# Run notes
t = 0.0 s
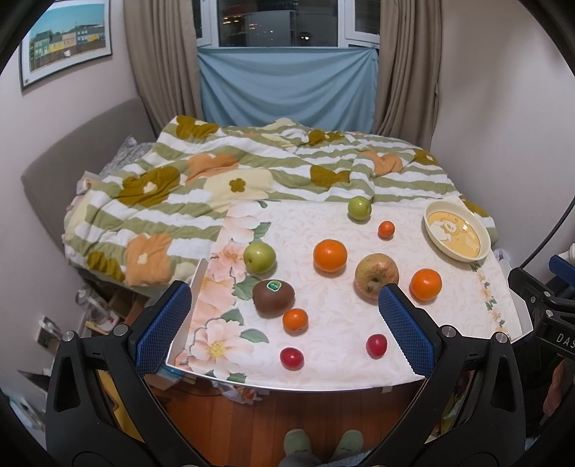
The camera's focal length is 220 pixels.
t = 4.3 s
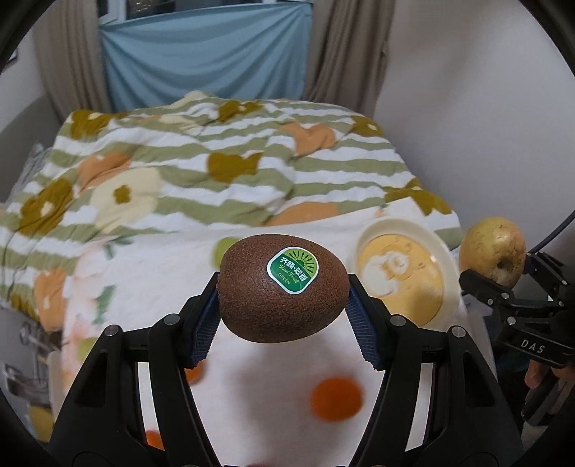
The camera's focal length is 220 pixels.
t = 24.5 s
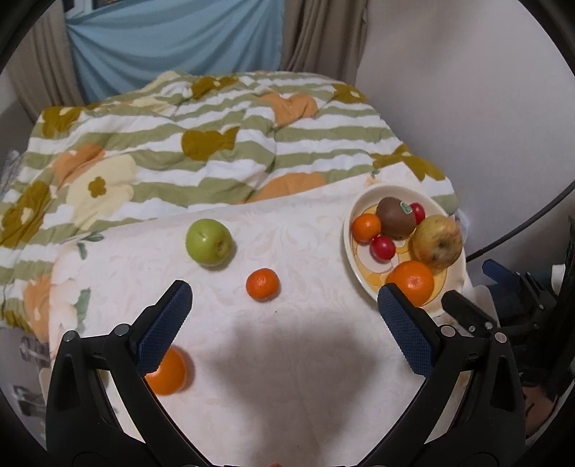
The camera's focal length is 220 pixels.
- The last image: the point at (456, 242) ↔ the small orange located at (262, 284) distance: 9.2 inches
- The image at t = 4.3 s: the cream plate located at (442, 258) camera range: 12.0 inches
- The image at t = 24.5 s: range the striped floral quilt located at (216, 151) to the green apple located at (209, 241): 17.0 inches
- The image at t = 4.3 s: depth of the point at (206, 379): 7.7 inches
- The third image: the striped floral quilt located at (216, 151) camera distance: 22.7 inches
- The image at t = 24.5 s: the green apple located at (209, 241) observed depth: 8.6 inches
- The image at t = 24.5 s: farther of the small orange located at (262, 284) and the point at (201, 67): the point at (201, 67)
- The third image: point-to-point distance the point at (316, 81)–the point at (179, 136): 29.3 inches
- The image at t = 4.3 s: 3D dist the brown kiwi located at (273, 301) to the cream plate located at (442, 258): 13.9 inches
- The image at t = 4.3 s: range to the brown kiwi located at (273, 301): 3.1 inches
